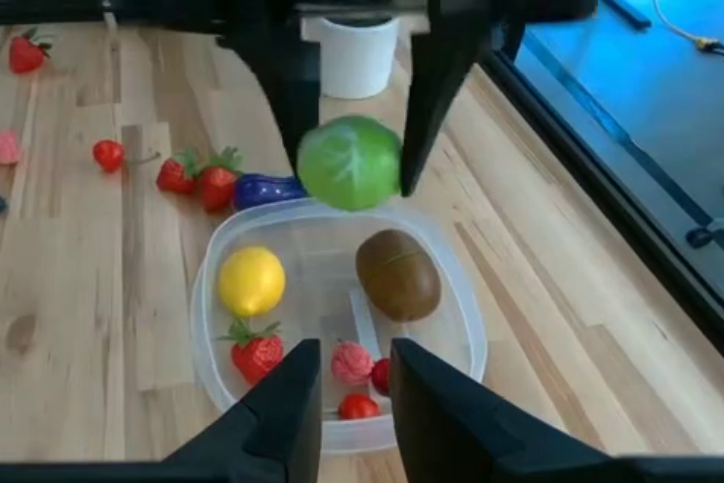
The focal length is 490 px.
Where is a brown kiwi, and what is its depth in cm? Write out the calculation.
Location: (398, 274)
Opposite edges: (371, 235), (425, 316)
Apparent size = √((425 - 371)² + (316 - 235)²) = 97 px
Real size ≈ 6.5 cm
Distance = focal length × real size / apparent size = 490 × 6.5 / 97 = 32.8 cm
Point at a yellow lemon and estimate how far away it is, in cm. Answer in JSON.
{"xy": [251, 281], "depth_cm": 32.3}
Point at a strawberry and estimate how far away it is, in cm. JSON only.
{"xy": [258, 353], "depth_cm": 31.0}
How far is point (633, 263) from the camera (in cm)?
40.8
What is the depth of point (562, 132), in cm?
49.5
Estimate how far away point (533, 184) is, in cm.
46.3
